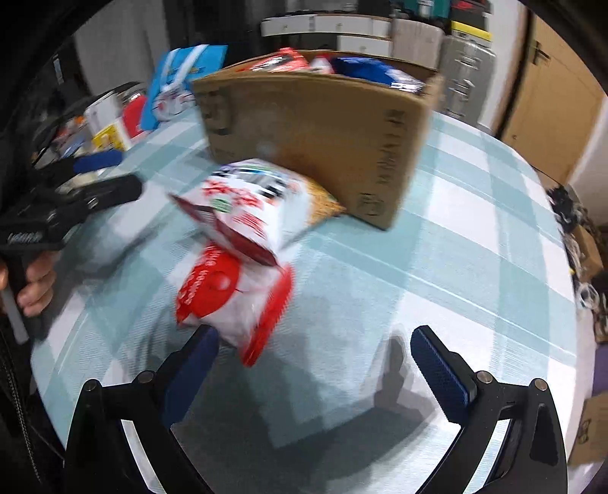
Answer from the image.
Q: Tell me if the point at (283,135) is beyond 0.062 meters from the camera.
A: yep
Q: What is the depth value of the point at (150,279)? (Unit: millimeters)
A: 149 millimeters
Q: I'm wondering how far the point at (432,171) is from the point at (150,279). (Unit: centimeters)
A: 28.7 centimeters
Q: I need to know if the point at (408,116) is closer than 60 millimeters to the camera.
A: nope
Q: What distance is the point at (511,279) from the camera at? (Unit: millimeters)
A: 145 millimeters
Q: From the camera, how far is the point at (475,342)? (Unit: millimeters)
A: 121 millimeters
